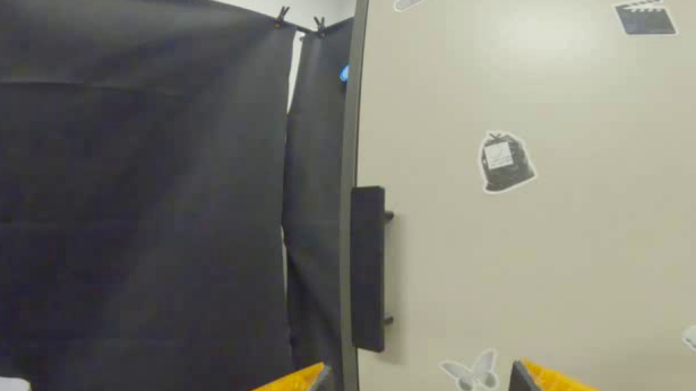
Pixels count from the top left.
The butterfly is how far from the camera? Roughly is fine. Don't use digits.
Twenty-four centimetres.
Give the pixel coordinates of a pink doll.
No pink doll in view.
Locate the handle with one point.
x=368, y=269
